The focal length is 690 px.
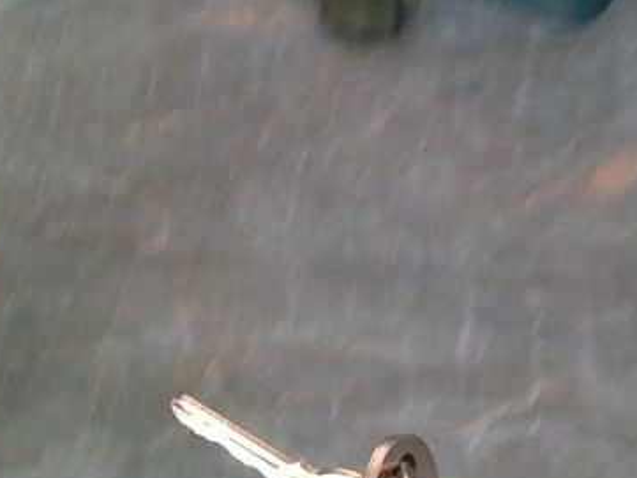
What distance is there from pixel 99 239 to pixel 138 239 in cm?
1.6

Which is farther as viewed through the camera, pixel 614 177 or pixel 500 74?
pixel 500 74

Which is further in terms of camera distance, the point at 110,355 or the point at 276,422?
the point at 110,355

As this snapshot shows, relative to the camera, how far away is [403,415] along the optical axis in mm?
198

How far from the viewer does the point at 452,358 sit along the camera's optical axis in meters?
0.201

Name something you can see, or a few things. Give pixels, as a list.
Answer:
- key (253, 454)

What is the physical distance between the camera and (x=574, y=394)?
185mm

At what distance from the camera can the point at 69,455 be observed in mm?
229

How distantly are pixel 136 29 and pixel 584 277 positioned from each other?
0.702ft

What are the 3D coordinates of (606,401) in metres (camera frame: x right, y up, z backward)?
(0.079, -0.045, -0.181)

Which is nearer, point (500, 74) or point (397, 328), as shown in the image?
point (397, 328)

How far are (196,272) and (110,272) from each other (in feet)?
0.113

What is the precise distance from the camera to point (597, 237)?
202mm

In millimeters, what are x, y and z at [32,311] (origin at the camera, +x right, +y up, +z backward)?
(-101, -26, -259)

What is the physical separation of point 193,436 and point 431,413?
7.6cm

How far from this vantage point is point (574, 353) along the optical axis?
18.9 cm

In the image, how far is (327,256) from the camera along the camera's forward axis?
0.229m

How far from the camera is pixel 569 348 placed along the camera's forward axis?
0.624 feet
